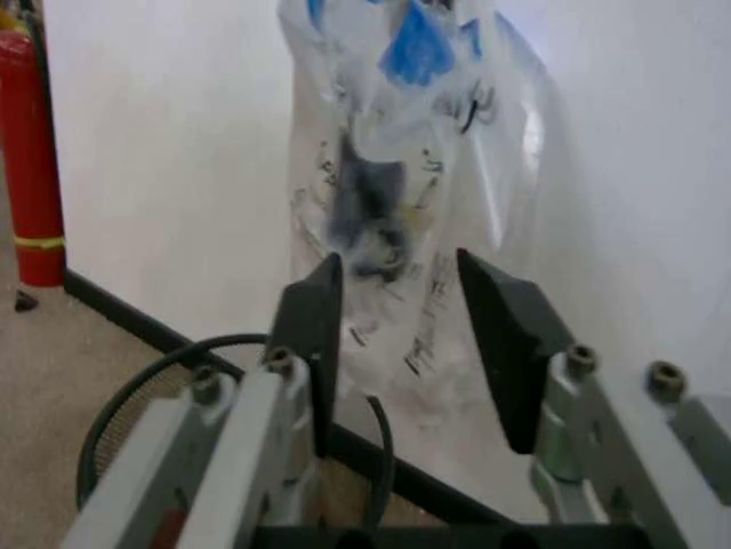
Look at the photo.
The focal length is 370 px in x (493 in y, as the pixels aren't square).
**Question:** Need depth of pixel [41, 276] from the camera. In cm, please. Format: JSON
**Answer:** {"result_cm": 88.1}

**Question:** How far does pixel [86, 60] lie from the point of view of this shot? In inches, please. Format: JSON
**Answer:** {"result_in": 28.1}

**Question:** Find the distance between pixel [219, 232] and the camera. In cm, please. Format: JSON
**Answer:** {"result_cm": 66.4}

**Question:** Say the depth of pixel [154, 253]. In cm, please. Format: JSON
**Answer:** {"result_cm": 74.1}

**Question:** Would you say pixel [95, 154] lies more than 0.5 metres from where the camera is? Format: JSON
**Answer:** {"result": true}

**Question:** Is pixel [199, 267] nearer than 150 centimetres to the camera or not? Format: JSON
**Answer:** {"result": true}

